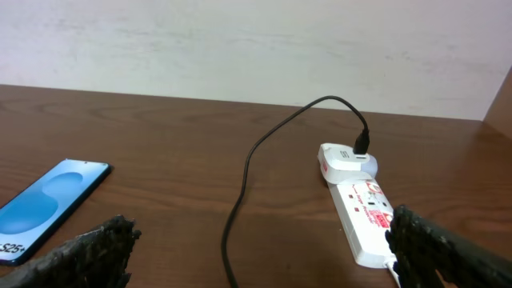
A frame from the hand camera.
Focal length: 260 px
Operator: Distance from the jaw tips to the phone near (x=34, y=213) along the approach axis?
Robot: About 15.1 centimetres, forward only.
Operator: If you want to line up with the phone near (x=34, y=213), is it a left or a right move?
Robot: Hmm, left.
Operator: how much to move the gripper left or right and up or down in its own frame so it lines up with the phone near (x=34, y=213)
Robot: Shift 24.1 centimetres to the left and 11.6 centimetres down.
